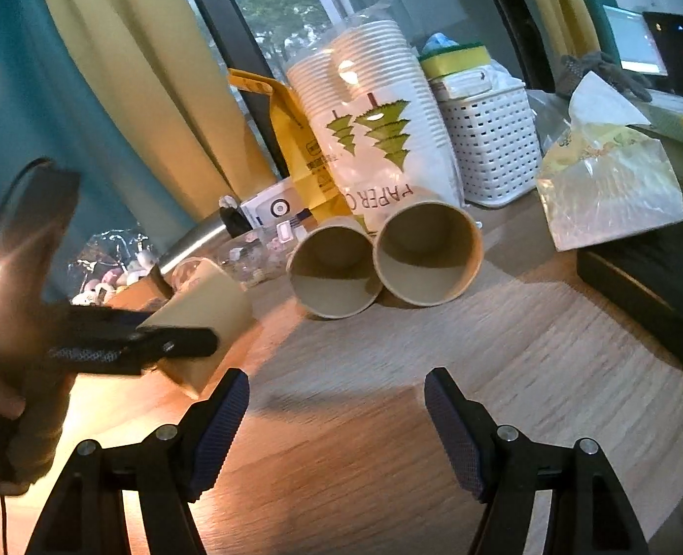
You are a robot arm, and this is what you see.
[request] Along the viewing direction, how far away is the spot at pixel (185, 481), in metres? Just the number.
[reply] 0.057
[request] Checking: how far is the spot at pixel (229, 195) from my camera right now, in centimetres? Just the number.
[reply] 49.2
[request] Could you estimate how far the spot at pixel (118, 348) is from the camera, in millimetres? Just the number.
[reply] 110
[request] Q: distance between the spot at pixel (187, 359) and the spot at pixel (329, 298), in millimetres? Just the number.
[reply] 123
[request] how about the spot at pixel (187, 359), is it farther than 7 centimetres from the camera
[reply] Yep
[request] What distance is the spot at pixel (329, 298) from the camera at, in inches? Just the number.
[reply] 9.8
